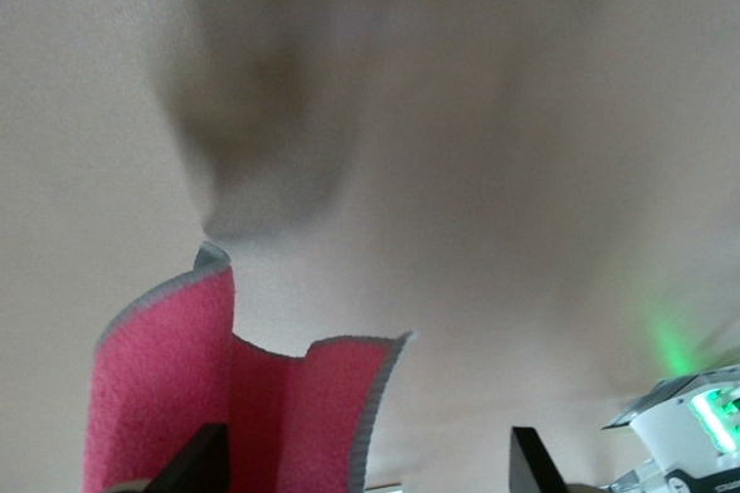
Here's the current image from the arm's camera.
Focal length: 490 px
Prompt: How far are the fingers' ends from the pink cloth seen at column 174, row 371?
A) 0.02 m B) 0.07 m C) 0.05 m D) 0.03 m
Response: B

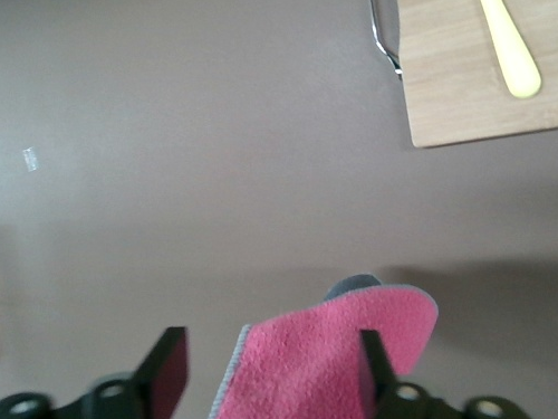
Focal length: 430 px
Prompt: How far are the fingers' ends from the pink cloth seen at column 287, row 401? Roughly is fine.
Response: 0.02 m

